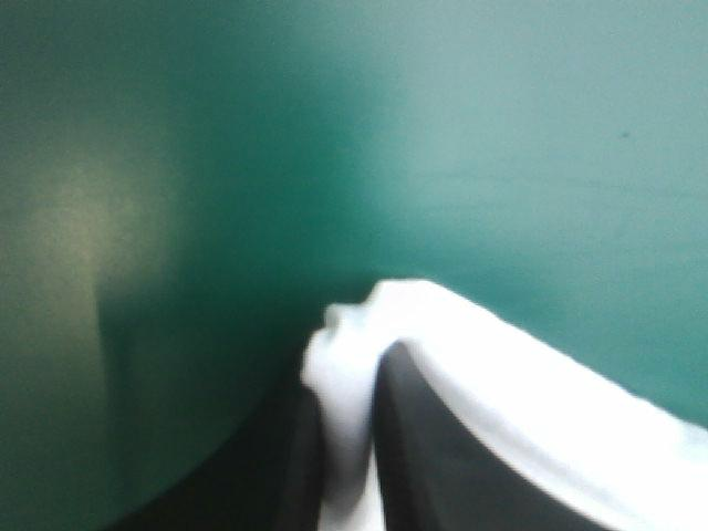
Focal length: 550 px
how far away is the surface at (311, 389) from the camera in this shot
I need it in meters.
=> Roughly 0.095 m
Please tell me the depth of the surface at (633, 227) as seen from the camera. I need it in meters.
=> Roughly 0.115 m
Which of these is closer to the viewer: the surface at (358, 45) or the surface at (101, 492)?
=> The surface at (358, 45)
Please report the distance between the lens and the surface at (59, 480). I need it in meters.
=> Roughly 0.122 m
